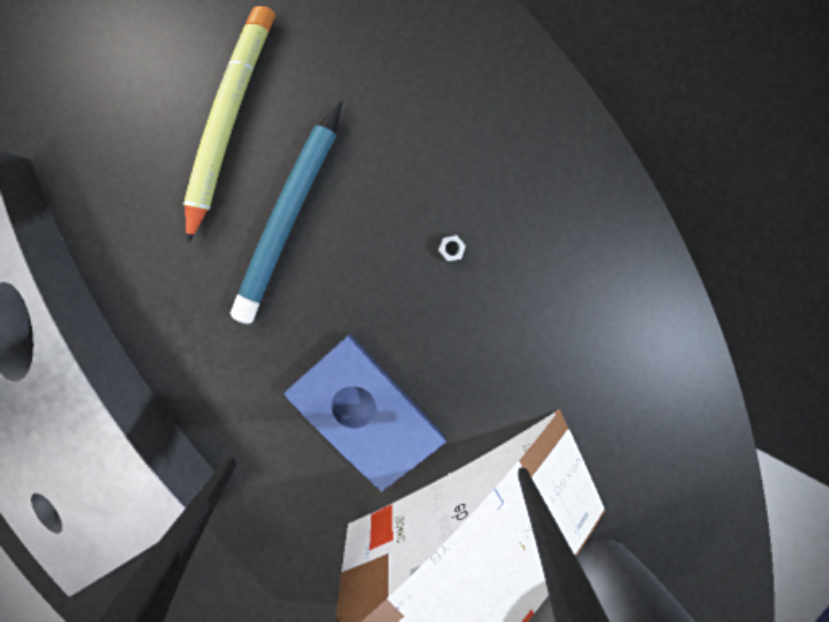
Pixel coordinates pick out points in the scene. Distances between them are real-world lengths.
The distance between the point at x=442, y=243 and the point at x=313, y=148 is 6.6 cm.
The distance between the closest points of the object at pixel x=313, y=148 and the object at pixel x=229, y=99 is 2.8 cm.
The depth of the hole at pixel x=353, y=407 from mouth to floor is 0.7 cm.
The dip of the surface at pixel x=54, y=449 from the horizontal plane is 0°.
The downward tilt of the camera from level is 83°.
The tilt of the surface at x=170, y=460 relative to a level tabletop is 90°.
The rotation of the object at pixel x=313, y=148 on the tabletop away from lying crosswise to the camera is 65°.
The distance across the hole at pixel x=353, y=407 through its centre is 1.9 cm.
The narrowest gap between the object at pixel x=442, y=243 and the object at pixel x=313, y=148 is 5.9 cm.
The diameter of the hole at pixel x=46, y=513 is 2.6 cm.
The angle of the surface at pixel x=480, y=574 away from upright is 57°.
